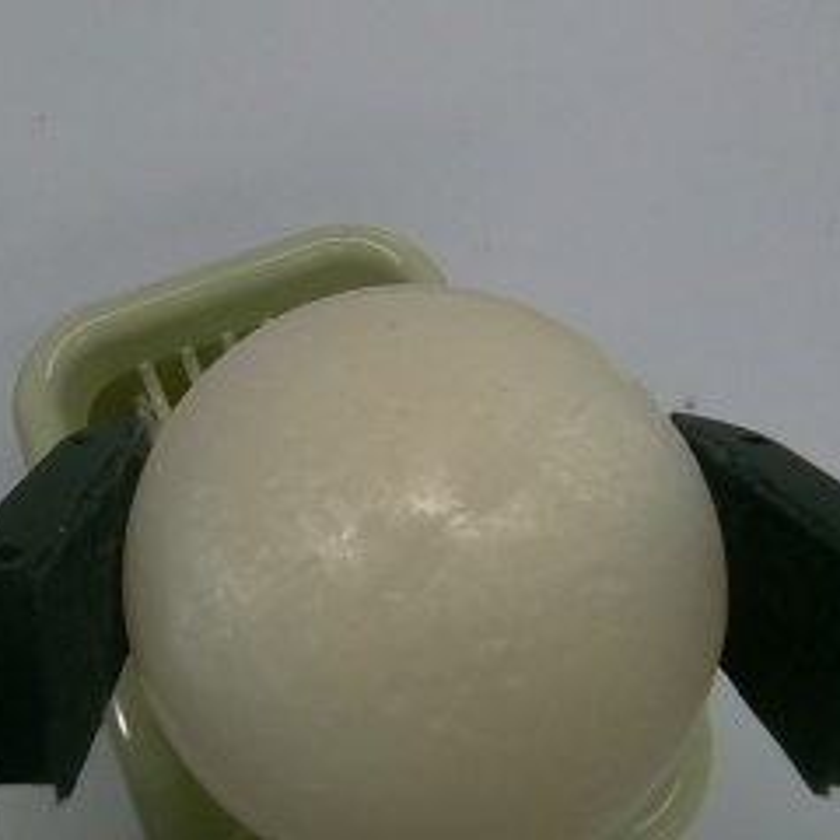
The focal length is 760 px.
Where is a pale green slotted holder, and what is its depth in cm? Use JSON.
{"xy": [117, 362], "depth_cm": 14.6}
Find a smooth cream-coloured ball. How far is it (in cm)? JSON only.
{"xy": [425, 586], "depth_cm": 6.8}
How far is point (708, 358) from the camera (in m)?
0.178
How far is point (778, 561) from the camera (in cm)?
7.6
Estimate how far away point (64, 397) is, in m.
0.139
